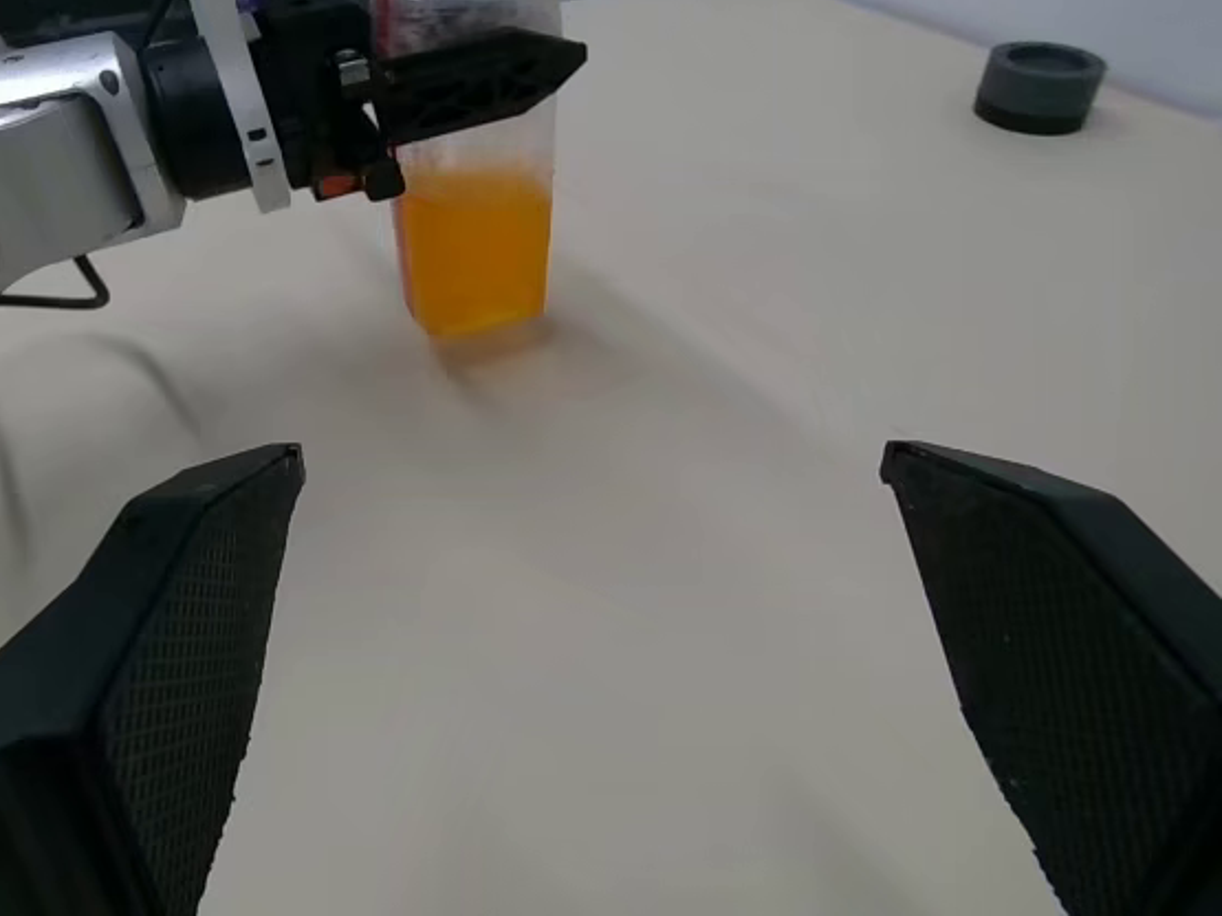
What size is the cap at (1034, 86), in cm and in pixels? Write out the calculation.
Physical size ≈ 6.2 cm
Edges: (985, 73), (1093, 103)
Apparent size = √((1093 - 985)² + (103 - 73)²) = 112 px
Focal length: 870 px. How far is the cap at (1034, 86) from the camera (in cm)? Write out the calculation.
Distance from the camera = focal length · physical size / apparent size = 870 · 6.2 / 112 = 48.2 cm
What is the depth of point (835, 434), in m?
0.320
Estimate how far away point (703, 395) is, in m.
0.340
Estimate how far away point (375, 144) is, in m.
0.283
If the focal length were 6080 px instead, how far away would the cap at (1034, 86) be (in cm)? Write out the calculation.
Distance from the camera = focal length · physical size / apparent size = 6080 · 6.2 / 112 = 336.6 cm
